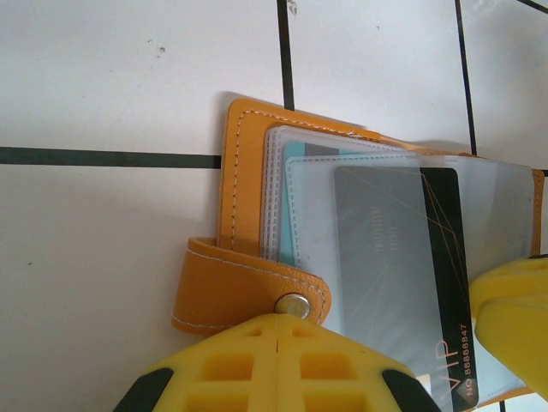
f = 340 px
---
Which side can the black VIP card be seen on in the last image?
right
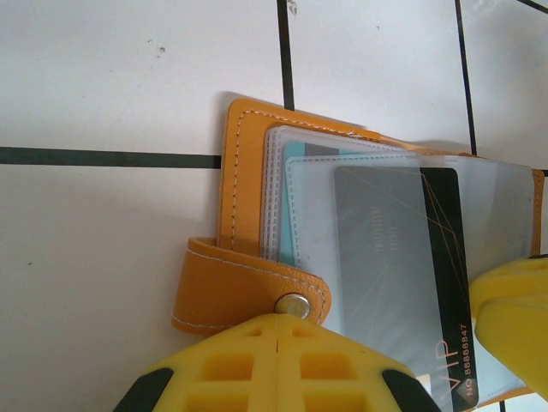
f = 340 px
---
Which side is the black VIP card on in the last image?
right
